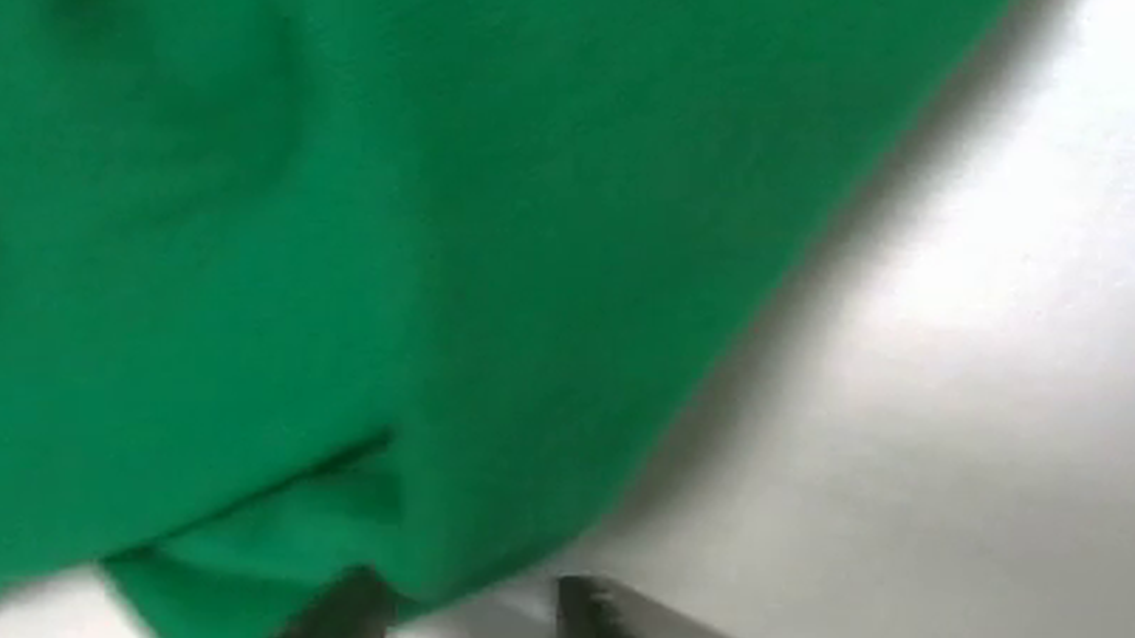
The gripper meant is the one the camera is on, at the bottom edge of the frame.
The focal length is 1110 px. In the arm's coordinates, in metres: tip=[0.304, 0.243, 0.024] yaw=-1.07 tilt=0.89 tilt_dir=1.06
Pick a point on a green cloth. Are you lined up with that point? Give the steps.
Green cloth: pixel (238, 199)
Where the gripper would land if lowered vertically: (465, 608)
Gap right in the picture ~ -0.036 m
Gap up in the picture ~ 0.055 m
Picture right, in the arm's axes = (cos(yaw), sin(yaw)) = (cos(-1.07), sin(-1.07)) = (0.480, -0.877)
Picture up, in the arm's axes = (-sin(yaw), cos(yaw)) = (0.877, 0.480)
Move = gap right * picture right + gap up * picture up = -0.036 * (0.480, -0.877) + 0.055 * (0.877, 0.480) = (0.031, 0.058) m
Target = tip + move = (0.304, 0.243) + (0.031, 0.058) = (0.335, 0.301) m
Distance to move = sqrt(0.031**2 + 0.058**2) = 0.066 m
Lined up (within 0.02 m)? 0.066 >= 0.02, so no
